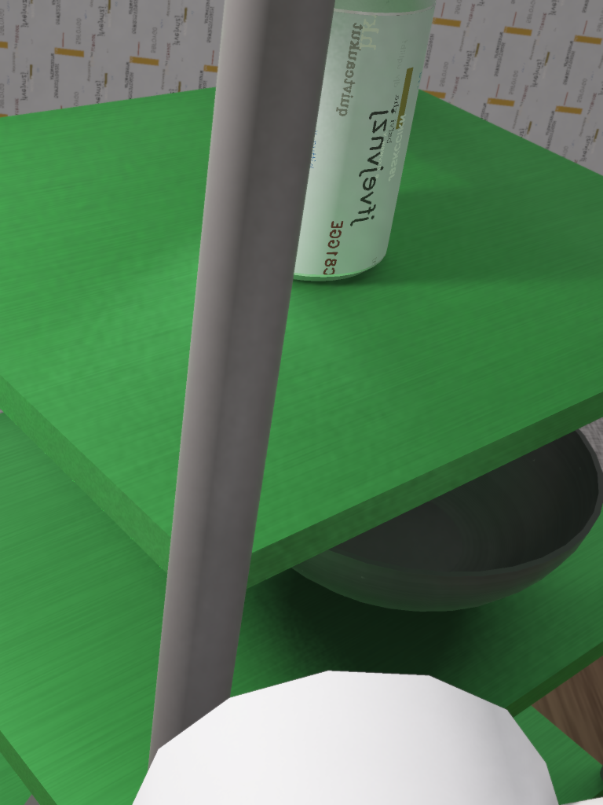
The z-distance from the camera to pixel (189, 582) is 11.7 inches.
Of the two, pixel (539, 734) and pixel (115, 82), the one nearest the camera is pixel (539, 734).
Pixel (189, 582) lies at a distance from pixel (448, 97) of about 92.6 inches.
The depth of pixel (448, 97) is 99.0 inches.
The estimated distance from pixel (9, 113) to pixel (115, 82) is 9.4 inches.
